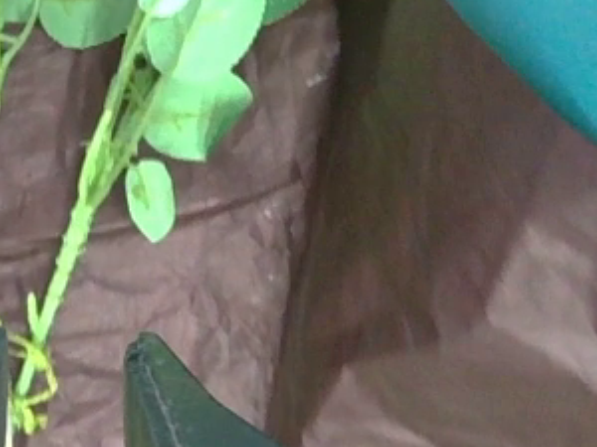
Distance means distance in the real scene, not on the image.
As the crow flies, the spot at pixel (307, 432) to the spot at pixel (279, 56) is 5 inches.
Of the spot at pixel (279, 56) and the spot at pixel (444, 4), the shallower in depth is the spot at pixel (444, 4).
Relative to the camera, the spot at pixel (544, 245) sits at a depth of 8 inches.
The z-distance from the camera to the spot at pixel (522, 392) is 9 inches.
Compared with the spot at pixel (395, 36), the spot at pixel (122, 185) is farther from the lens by 2 inches.
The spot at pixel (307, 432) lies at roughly 11 inches from the camera.
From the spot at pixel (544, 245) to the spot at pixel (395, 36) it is 3 inches.
